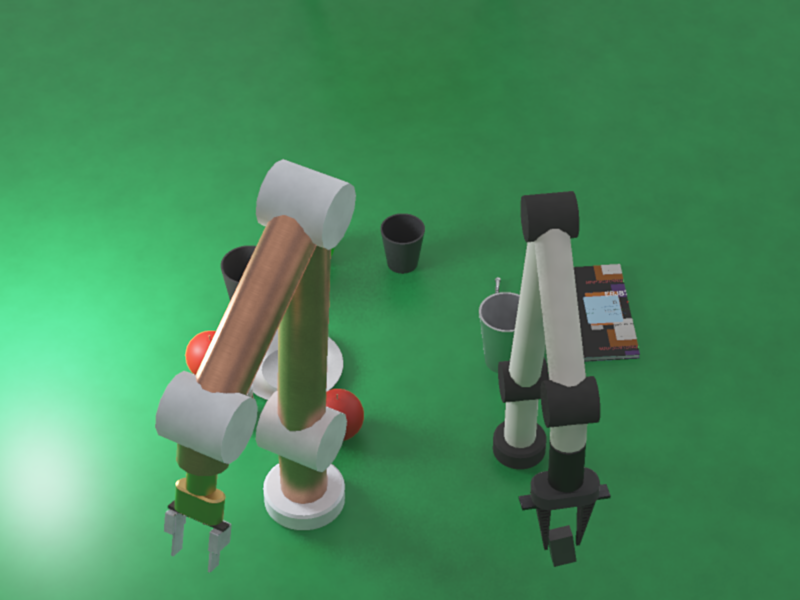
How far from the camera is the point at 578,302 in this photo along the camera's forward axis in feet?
11.51

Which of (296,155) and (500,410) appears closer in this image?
(500,410)

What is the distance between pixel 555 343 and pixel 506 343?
570 millimetres

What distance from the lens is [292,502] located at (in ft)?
10.43

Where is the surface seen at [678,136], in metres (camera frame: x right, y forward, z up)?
(0.503, 3.813, 0.295)

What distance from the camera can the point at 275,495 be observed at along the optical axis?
3187 millimetres

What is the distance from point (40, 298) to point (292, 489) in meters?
0.64

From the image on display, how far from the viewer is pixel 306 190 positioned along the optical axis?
2.79m

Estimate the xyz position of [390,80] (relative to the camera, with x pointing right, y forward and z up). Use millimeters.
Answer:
(-18, 3922, 408)

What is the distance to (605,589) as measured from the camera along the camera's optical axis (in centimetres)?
310.9

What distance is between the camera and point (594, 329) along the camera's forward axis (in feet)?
11.37

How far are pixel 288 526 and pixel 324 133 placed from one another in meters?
0.91

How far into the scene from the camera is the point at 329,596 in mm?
3099

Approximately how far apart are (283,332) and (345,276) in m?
0.62

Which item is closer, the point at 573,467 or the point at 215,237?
the point at 573,467

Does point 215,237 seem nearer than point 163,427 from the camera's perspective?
No

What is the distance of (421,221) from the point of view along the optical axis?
3.54m
